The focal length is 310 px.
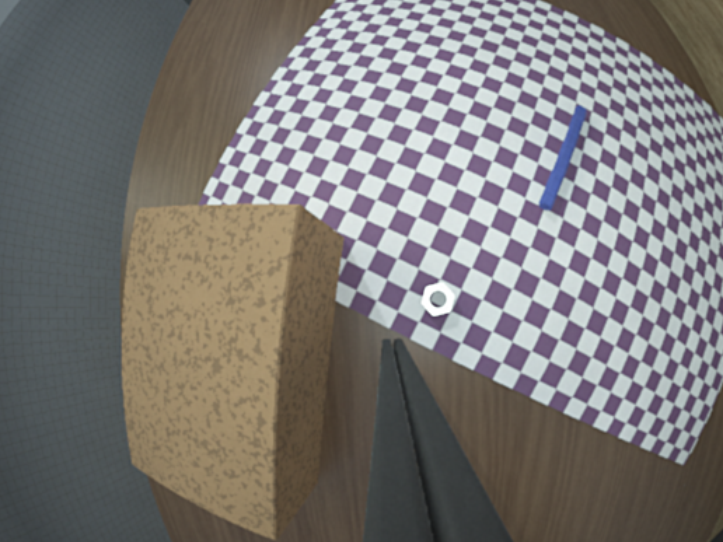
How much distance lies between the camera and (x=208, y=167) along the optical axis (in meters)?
0.181

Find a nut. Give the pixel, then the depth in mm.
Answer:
(437, 289), 133 mm

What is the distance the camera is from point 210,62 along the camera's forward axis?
19.8cm

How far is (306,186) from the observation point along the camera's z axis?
160 millimetres

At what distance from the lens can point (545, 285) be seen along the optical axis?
0.128m

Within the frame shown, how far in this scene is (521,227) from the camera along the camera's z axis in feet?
0.438

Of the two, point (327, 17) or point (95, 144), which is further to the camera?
point (95, 144)

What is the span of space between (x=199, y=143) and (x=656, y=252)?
0.296 m

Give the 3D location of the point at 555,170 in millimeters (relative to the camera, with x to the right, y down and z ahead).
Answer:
(96, -52, 127)

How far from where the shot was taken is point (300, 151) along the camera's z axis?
0.536ft

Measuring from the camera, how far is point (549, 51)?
0.451 ft

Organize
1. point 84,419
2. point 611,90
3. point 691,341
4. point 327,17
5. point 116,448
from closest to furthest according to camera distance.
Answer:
1. point 691,341
2. point 611,90
3. point 327,17
4. point 84,419
5. point 116,448

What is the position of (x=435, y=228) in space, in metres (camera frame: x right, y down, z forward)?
(0.035, -0.020, 0.143)

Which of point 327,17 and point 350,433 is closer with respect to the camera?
point 350,433

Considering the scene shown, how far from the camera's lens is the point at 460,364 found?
0.135 m

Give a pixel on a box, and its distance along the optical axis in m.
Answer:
(230, 355), 0.099 m

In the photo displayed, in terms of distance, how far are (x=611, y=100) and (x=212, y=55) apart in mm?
302

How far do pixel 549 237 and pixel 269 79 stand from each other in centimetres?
20.0

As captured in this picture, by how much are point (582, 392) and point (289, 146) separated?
8.14 inches
